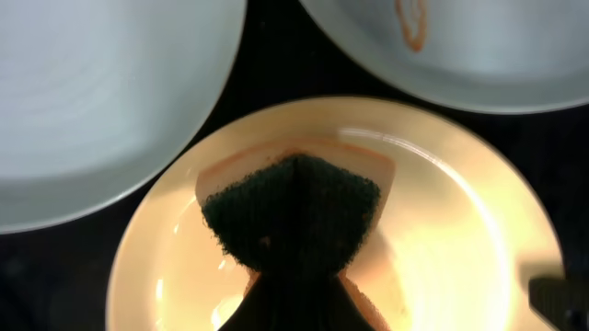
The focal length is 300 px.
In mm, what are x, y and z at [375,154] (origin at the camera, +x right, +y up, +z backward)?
(32, 5, -122)

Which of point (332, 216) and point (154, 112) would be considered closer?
point (332, 216)

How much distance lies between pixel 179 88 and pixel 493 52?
0.124 m

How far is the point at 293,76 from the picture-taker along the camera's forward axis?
124 mm

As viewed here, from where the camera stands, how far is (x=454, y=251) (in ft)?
0.424

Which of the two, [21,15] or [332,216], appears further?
[21,15]

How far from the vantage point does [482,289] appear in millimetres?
130

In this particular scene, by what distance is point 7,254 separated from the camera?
0.435 ft

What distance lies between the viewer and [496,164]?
11.5 cm

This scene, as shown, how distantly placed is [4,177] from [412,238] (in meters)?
0.170

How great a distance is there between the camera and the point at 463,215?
4.94 inches

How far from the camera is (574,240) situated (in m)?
0.137

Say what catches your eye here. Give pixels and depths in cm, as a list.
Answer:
- sponge (293,207): 6.8 cm

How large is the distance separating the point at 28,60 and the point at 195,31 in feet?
0.215

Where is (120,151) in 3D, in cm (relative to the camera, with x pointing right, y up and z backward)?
(-7.0, 0.6, -11.8)

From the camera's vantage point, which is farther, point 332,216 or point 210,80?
point 210,80

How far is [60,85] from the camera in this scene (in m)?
0.115

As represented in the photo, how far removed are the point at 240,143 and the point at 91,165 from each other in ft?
0.201
